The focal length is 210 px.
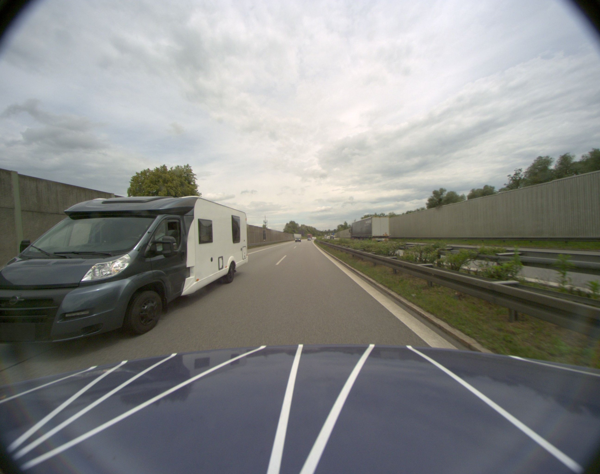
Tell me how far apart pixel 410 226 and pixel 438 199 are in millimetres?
48768

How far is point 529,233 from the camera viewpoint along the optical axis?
1639 centimetres

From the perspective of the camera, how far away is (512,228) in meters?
17.7

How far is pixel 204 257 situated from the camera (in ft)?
17.6

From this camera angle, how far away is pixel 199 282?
5078mm

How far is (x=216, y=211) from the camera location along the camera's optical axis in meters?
6.12

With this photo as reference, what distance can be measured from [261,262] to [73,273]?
11.1 m

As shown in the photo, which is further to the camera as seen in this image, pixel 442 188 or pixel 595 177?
pixel 442 188

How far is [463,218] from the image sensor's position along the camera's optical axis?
75.8ft

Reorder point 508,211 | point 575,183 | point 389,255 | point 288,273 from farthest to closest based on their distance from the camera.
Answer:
1. point 508,211
2. point 575,183
3. point 288,273
4. point 389,255

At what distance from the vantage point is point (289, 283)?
756 cm

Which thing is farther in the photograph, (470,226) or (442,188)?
(442,188)

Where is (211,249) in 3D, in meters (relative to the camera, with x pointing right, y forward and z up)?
(-2.45, 5.77, -0.27)

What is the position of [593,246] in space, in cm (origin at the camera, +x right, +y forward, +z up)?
(1596, 1151, -38)

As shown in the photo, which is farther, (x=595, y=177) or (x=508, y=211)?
(x=508, y=211)

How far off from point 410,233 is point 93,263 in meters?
38.4

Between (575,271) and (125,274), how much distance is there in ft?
21.3

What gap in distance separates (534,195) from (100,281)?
24448mm

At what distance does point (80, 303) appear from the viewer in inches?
115

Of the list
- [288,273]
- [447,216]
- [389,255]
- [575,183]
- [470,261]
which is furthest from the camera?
[447,216]

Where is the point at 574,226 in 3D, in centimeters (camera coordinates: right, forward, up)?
(1760, 1355, 83)

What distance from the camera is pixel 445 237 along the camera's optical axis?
86.1ft

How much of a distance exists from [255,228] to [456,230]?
34041 mm
